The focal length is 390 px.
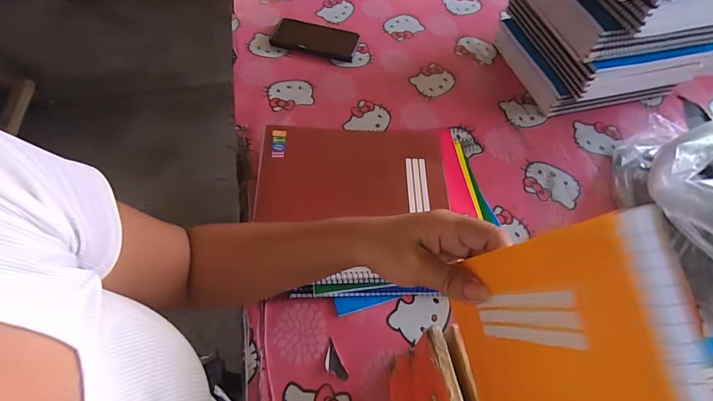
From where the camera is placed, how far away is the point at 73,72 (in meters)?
1.697

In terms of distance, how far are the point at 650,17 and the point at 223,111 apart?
64.99 inches

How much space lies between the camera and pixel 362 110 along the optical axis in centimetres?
66.0

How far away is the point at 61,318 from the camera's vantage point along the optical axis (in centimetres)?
17.8

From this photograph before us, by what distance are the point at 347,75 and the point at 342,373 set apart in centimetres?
51.2

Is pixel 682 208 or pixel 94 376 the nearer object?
pixel 94 376

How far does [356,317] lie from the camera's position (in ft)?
1.546

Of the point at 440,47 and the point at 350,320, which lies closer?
the point at 350,320

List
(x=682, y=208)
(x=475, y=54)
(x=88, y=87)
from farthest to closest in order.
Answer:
(x=88, y=87), (x=475, y=54), (x=682, y=208)

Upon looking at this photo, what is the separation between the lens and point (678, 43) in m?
0.565

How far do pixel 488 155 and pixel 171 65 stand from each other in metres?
1.582

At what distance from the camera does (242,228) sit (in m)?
0.359

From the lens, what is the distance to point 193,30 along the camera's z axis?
158.8 centimetres

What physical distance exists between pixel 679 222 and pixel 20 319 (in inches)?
23.89

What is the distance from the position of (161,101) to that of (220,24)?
50.6cm

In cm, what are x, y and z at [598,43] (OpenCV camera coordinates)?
(33.3, -21.6, 53.5)

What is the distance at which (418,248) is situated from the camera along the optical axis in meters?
0.275

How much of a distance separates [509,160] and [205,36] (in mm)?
1449

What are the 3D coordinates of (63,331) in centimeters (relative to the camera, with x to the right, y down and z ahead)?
(-13.4, 5.9, 17.7)

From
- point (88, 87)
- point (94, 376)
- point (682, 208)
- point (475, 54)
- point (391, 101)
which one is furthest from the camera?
point (88, 87)

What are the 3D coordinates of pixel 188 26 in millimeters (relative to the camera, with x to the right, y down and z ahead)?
(-689, -714, 1582)

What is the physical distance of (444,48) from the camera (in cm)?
76.1

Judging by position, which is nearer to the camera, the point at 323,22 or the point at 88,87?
the point at 323,22
